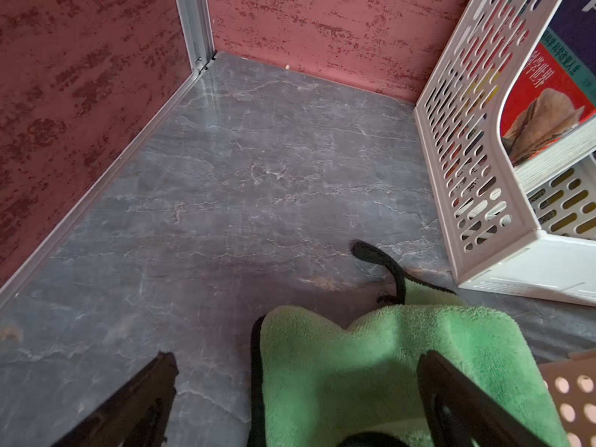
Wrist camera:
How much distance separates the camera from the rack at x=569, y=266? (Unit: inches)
Roughly 7.4 in from the viewpoint.
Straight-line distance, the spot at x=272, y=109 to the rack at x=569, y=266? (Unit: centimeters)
Around 33.5 cm.
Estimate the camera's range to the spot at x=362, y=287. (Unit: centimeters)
Its depth is about 22.9 cm.
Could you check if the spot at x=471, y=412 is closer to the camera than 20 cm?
yes
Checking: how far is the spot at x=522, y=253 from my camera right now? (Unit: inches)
7.1 in, roughly.
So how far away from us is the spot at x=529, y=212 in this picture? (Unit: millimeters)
174 mm or so.
